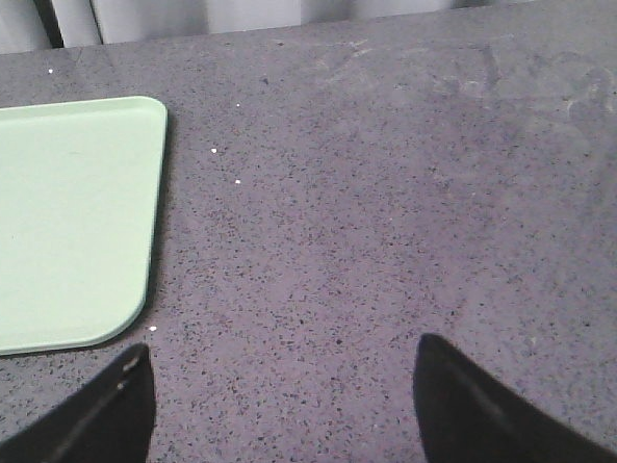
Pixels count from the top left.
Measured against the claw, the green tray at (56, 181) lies left.
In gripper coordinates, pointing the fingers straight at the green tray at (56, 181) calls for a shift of 19.0 cm to the left and 3.5 cm down.
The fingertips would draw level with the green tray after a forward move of 31.4 cm.
